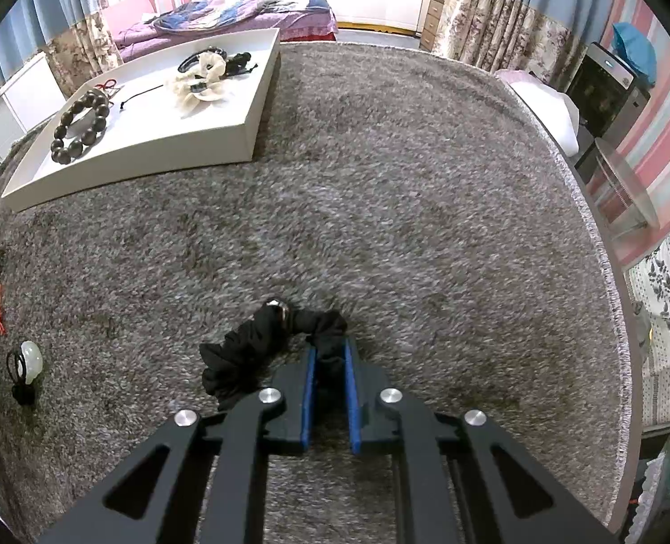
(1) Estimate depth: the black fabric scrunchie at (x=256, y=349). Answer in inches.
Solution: 4.5
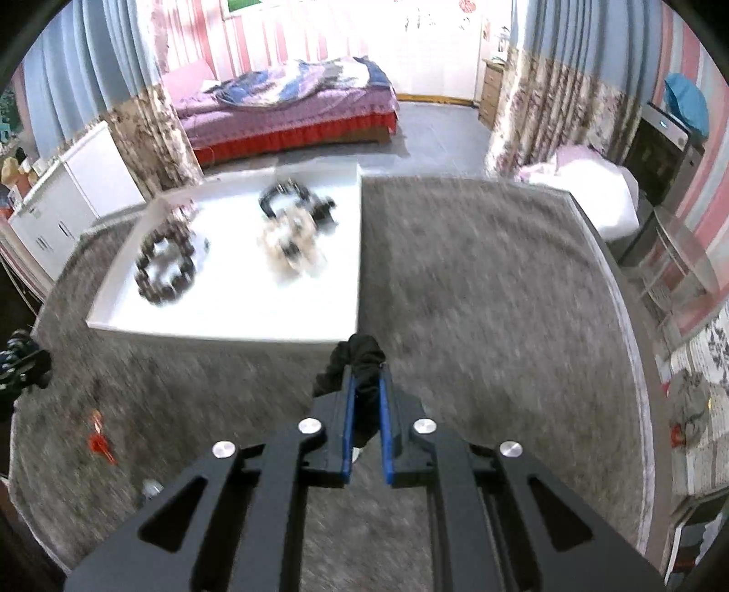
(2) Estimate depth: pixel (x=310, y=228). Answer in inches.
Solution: 10.7
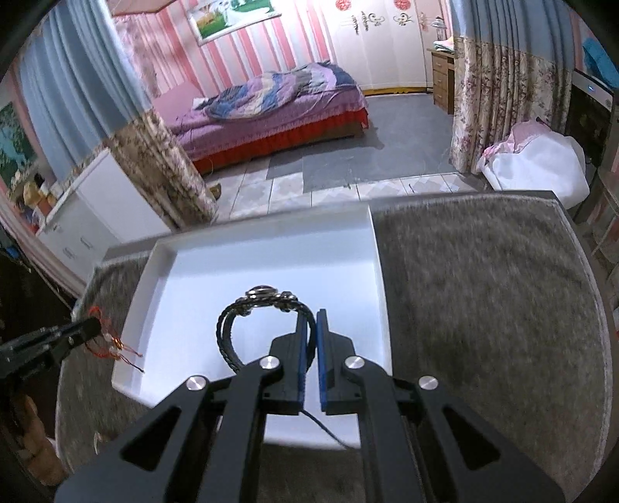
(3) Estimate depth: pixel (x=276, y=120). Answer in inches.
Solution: 69.2
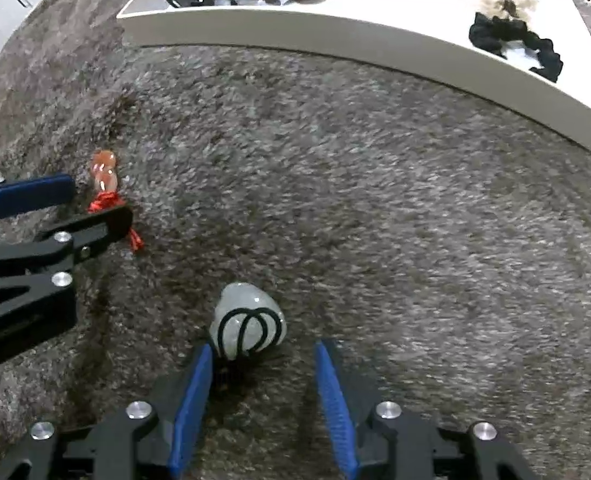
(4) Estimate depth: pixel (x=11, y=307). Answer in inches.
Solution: 2.6
